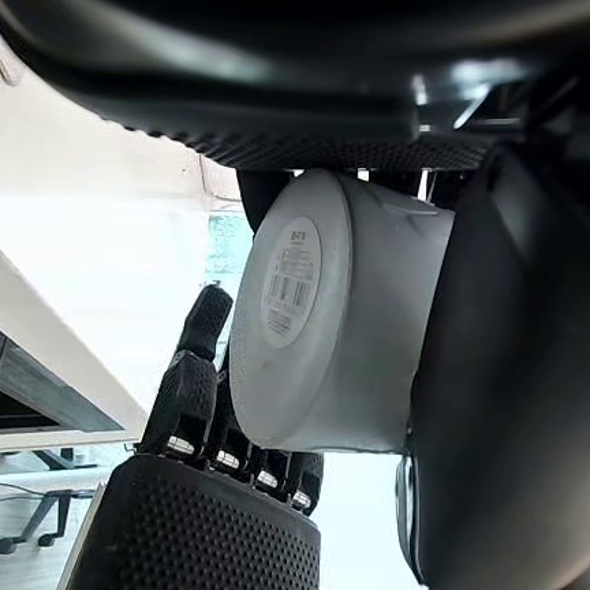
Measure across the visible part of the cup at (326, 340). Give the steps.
True size ≈ 5.9 cm
Endpoints: (302, 451), (361, 182)
Apparent size = √((361 − 302)² + (451 − 182)²) = 275 px
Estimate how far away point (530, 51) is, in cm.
4.6
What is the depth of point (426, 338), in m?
0.071
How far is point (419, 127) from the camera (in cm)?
6.1
